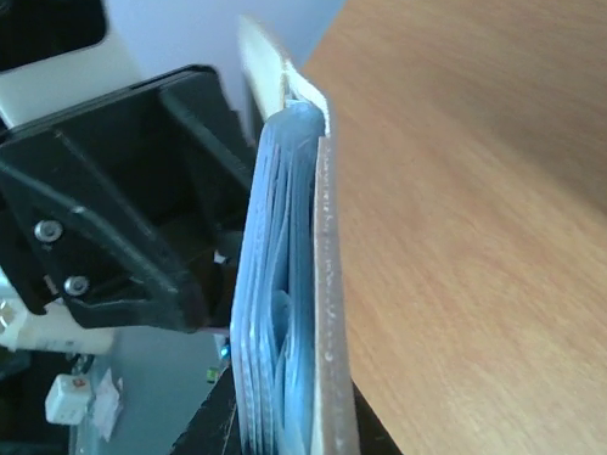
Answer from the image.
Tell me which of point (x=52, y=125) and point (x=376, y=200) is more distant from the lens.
Point (x=376, y=200)
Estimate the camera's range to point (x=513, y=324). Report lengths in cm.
30 centimeters
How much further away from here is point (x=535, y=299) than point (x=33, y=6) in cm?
16 centimeters
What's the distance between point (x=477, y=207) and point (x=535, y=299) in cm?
8 centimeters
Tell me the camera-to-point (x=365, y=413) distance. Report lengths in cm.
7 centimeters
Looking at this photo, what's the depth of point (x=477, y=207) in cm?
35 centimeters
